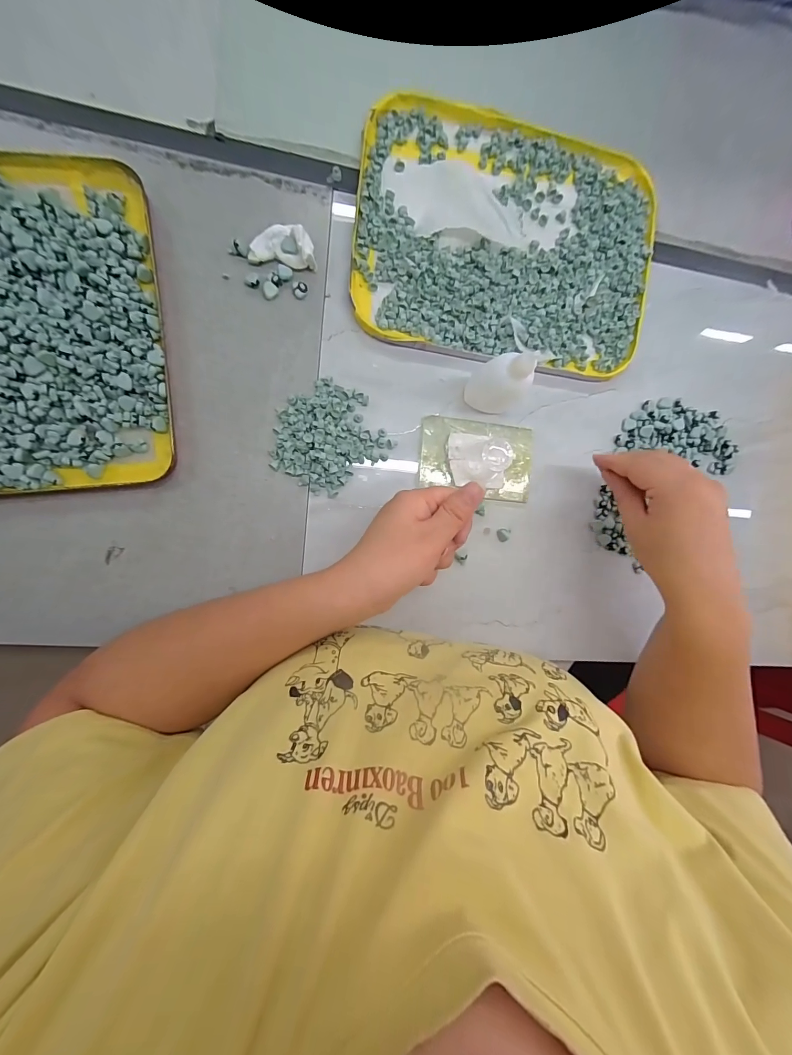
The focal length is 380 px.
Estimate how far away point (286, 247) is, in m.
0.294
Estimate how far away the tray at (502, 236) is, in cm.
34.0
